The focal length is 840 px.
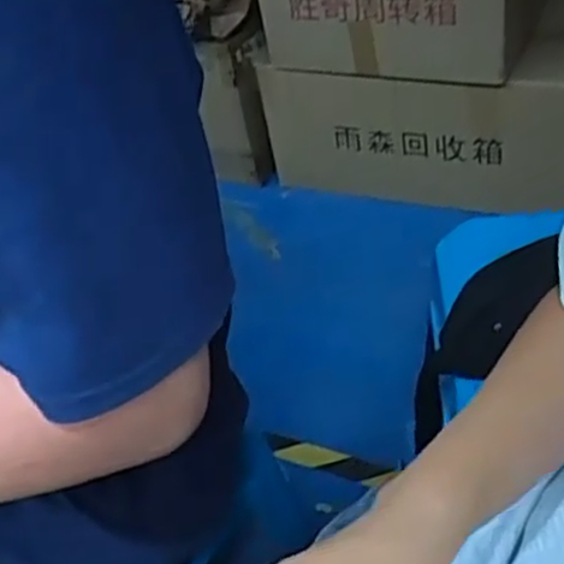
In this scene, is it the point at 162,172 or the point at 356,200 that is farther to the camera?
the point at 356,200

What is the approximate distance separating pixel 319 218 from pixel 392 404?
0.48 metres

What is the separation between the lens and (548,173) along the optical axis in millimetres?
1594

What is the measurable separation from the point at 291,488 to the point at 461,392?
1.855 ft

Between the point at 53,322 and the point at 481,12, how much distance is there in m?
1.19

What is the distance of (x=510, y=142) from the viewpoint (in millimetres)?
1546

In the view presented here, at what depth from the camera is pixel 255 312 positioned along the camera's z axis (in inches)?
59.80

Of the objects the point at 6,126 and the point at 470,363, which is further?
the point at 470,363

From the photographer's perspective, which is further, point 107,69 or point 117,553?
point 117,553

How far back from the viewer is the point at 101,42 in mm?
393

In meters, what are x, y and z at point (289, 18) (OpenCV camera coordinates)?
(0.013, -0.486, 1.537)

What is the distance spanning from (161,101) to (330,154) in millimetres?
1237

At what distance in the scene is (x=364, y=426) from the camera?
1.32m

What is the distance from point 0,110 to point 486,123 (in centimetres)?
129.2

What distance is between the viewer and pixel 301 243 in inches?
64.03

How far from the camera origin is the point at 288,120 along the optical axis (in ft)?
5.32

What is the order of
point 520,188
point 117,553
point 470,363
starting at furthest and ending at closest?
1. point 520,188
2. point 470,363
3. point 117,553

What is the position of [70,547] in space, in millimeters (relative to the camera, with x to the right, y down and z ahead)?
(-142, 179, 572)

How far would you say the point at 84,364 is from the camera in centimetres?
40.3

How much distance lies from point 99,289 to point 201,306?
6.3cm

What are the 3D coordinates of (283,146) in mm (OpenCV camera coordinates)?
(2, -268, 1649)

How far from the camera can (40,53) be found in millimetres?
359

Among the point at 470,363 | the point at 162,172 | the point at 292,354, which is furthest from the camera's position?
the point at 292,354
